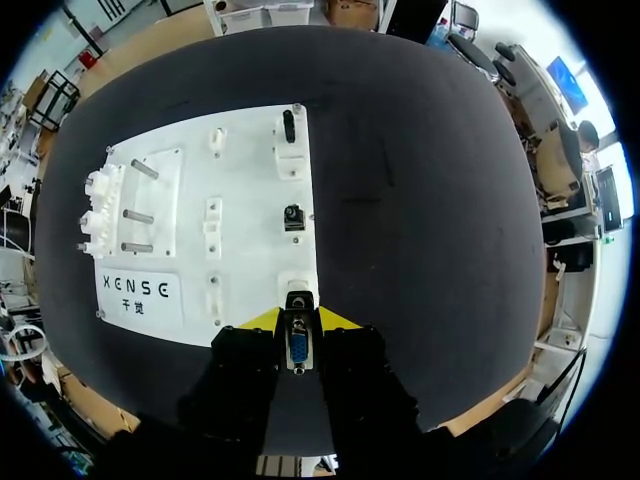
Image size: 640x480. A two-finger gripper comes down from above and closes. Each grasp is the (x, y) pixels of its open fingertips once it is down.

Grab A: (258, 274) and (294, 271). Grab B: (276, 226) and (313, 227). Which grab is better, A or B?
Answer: B

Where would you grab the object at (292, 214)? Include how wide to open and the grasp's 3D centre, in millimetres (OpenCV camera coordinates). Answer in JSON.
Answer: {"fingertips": [[273, 221], [317, 220]], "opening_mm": 38, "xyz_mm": [-11, -11, 183]}

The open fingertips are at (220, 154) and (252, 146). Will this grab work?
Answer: No

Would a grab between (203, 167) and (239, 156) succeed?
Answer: No

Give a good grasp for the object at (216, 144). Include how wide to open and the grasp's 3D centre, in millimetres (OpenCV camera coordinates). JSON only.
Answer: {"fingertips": [[204, 146], [234, 139]], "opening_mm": 34, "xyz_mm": [-92, -94, 192]}

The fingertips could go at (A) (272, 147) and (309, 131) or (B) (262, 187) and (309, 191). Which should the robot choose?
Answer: A

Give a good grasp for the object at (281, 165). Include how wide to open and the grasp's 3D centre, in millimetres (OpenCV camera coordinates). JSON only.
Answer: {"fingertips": [[270, 137], [309, 136]], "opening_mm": 34, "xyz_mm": [-16, -85, 173]}

